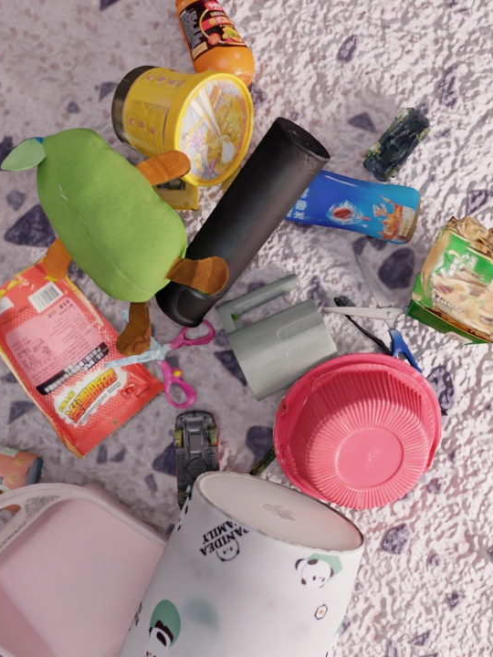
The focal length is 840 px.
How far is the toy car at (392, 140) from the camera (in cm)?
94.5
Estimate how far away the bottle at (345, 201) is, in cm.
93.2
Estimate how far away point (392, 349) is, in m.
0.957
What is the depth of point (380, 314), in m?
0.948
